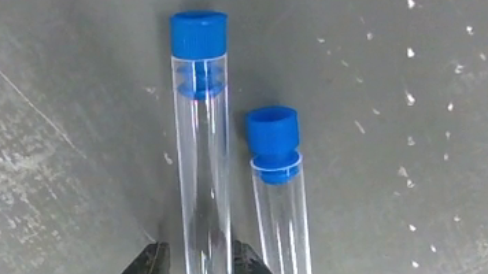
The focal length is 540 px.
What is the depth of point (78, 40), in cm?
12.8
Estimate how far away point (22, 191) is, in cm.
14.5
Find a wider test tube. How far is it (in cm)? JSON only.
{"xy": [198, 33], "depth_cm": 11.7}
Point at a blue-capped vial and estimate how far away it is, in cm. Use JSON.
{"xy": [272, 126], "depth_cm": 12.7}
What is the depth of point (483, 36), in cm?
13.0
